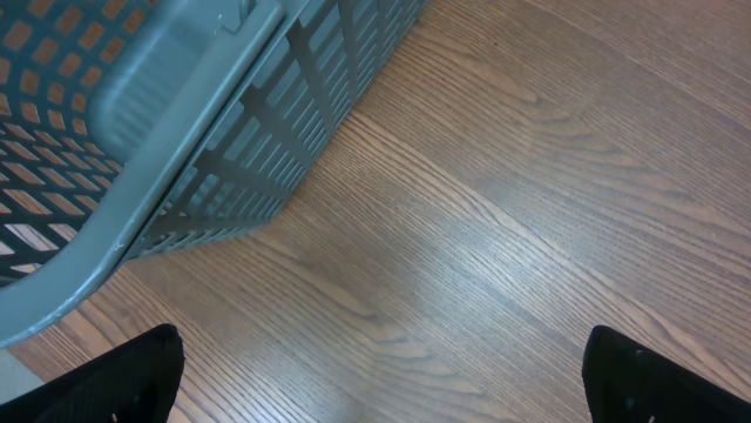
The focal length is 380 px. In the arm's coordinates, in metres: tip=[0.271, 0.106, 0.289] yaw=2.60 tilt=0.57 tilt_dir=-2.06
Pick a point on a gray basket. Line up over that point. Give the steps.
Gray basket: pixel (202, 89)
Spot straight below the gripper: (384, 280)
Gap right in the picture ~ -0.065 m
Gap up in the picture ~ 0.083 m
Picture right, in the arm's axes = (cos(yaw), sin(yaw)) = (cos(2.60), sin(2.60)) = (-0.857, 0.516)
Picture up, in the arm's axes = (-sin(yaw), cos(yaw)) = (-0.516, -0.857)
Move = gap right * picture right + gap up * picture up = -0.065 * (-0.857, 0.516) + 0.083 * (-0.516, -0.857) = (0.013, -0.105) m
New position = tip + move = (0.271, 0.106) + (0.013, -0.105) = (0.284, 0.001) m
Length of the move = sqrt(0.013**2 + (-0.105)**2) = 0.106 m
Already lined up (within 0.02 m)? 0.106 >= 0.02, so no
